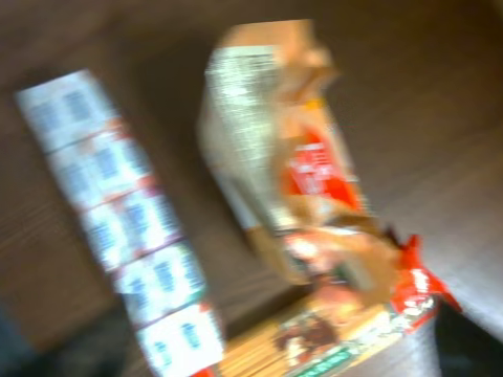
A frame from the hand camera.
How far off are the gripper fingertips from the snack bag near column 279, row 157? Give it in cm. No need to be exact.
About 12 cm.
